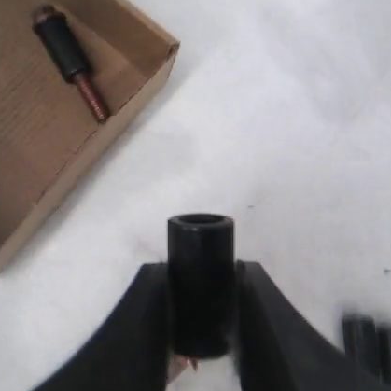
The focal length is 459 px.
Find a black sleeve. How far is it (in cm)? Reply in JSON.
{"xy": [201, 287], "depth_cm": 10.5}
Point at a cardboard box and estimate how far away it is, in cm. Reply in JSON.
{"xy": [84, 159], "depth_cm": 22.2}
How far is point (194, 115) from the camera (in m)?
0.264
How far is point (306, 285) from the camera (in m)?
0.265
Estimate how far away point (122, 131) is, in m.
0.249
